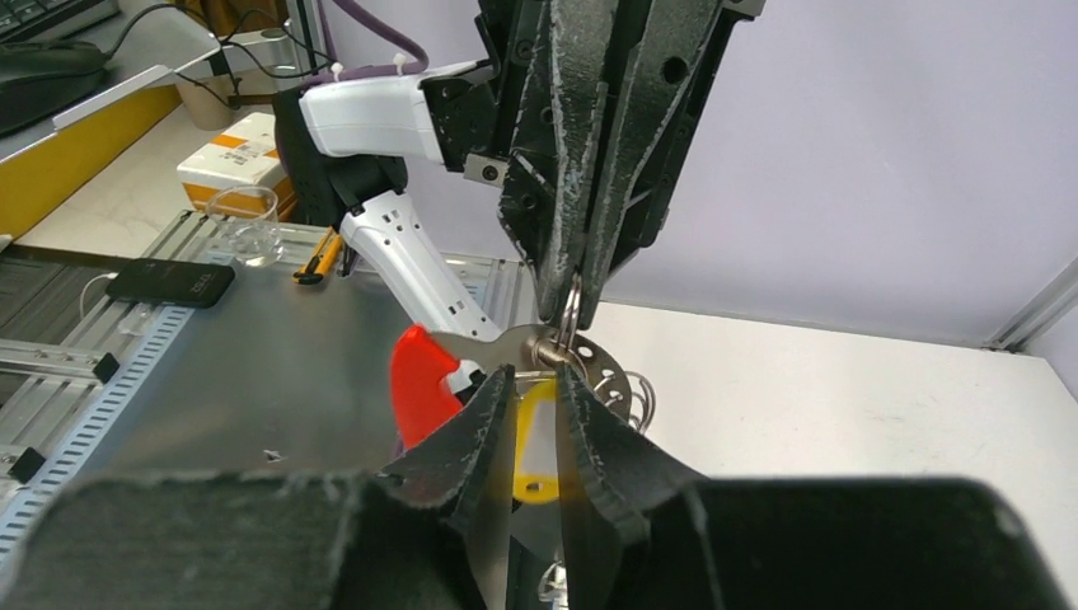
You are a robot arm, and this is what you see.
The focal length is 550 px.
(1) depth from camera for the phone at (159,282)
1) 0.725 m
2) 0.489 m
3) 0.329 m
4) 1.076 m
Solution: 1
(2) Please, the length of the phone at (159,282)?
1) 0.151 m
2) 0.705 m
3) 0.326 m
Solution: 1
